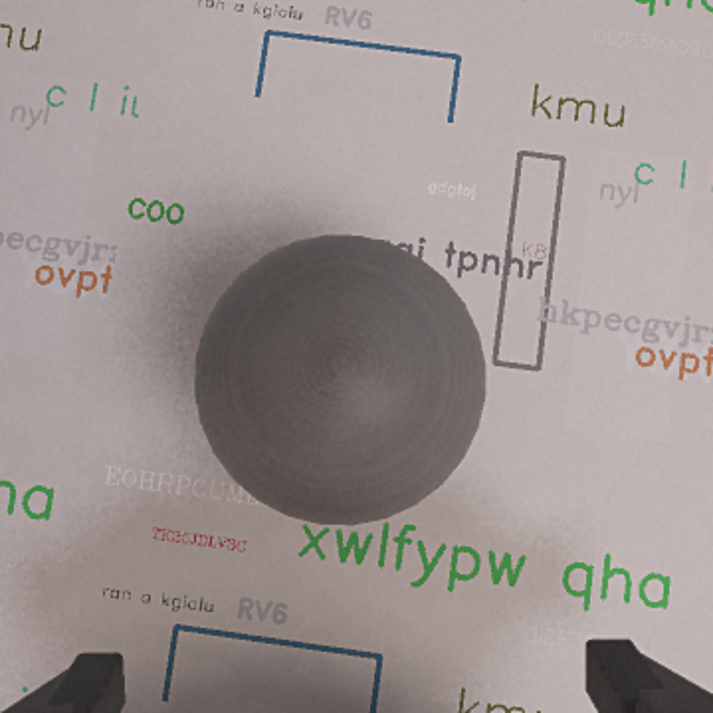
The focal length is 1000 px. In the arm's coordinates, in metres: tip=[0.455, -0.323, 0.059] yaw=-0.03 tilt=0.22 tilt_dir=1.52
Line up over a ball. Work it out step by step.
Ball: pixel (339, 379)
Spot straight below the gripper: (350, 594)
Offset right in the image ~ -0.001 m
Offset up in the image ~ 0.050 m
Image right, in the arm's axes = (cos(yaw), sin(yaw)) = (cos(-0.03), sin(-0.03)) = (1.000, -0.030)
Image up, in the arm's axes = (-sin(yaw), cos(yaw)) = (0.030, 1.000)
Move = offset right * image right + offset up * image up = -0.001 * (1.000, -0.030) + 0.050 * (0.030, 1.000) = (0.001, 0.050) m
New position = tip + move = (0.455, -0.323) + (0.001, 0.050) = (0.456, -0.273) m
Distance to move = sqrt(0.001**2 + 0.050**2) = 0.050 m
Lined up already (within 0.02 m)? 0.050 >= 0.02, so no
